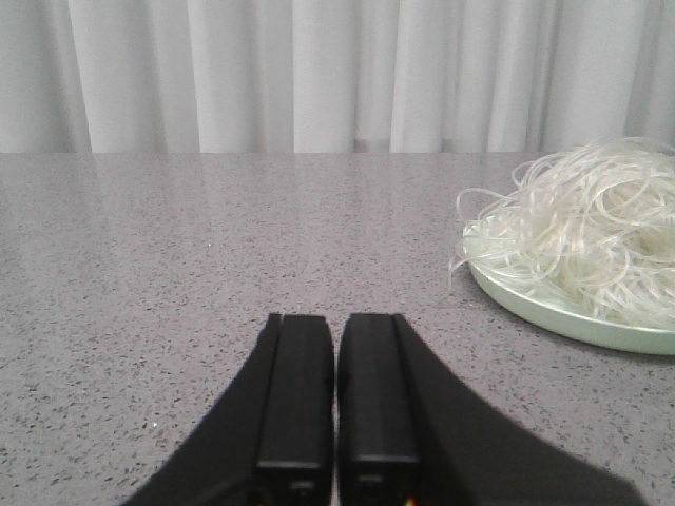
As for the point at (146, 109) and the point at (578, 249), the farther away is the point at (146, 109).
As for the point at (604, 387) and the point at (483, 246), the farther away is the point at (483, 246).
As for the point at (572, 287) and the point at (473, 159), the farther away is the point at (473, 159).
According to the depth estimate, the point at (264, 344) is 101 mm from the camera.
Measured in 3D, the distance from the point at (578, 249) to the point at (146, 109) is 614 mm.
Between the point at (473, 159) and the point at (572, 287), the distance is 397 mm.
